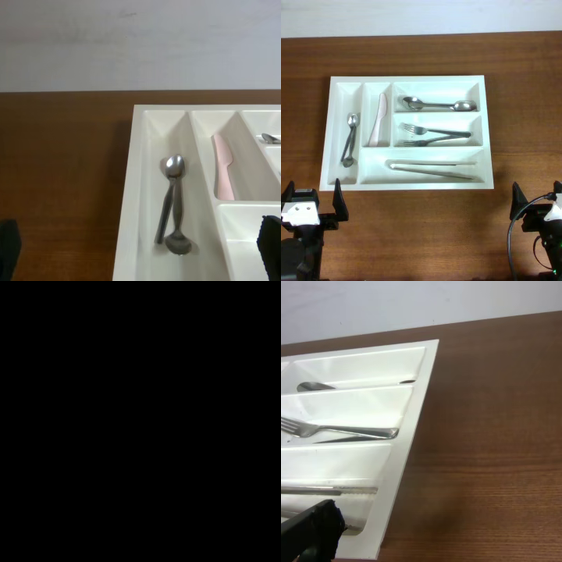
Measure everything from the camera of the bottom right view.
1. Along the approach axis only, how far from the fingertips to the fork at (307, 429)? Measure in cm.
approximately 27.6 cm
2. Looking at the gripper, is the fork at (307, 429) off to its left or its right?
left
